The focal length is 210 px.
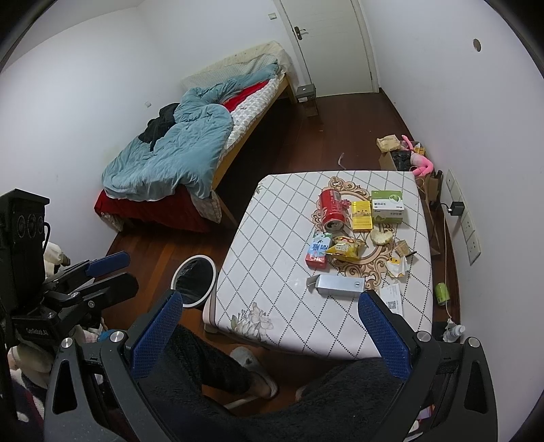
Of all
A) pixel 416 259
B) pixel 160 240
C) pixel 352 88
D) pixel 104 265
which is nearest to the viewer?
pixel 104 265

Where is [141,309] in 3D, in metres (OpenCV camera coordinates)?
(-0.898, 0.548, 1.180)

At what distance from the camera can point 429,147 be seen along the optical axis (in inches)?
34.47

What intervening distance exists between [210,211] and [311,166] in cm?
79.0

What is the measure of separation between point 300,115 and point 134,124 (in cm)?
194.8

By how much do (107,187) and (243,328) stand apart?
172.3 centimetres

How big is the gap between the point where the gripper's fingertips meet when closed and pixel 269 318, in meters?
0.381

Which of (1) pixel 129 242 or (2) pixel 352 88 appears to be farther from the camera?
(2) pixel 352 88

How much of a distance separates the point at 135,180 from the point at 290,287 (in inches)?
46.31

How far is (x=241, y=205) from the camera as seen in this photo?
143.5 centimetres

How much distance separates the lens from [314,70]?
1.988 m

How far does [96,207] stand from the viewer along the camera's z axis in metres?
1.538

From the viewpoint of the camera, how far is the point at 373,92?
78.22 inches

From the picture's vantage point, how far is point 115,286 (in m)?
0.113

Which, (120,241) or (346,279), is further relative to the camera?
(120,241)

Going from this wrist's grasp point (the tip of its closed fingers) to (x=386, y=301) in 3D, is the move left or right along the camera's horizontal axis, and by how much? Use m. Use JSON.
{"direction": "right", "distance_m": 0.234}

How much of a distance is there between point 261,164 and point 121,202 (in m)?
1.217

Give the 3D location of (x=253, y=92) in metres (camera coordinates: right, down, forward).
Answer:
(-0.163, -1.295, 1.658)

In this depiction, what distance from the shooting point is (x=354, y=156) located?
1368 mm

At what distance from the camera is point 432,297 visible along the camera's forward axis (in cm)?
35.5

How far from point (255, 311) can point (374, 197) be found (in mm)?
419

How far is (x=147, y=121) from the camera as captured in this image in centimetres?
203.2

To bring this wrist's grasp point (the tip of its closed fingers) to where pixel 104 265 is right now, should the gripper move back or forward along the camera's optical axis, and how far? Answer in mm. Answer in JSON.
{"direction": "forward", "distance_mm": 50}

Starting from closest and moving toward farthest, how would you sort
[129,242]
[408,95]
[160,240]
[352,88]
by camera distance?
[408,95] → [160,240] → [129,242] → [352,88]

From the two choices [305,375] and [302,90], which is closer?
[305,375]

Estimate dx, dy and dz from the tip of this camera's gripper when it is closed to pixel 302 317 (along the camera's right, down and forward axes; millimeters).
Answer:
(71, 161, 317)

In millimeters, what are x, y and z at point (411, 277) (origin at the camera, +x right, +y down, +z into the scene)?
(324, 109, 398)
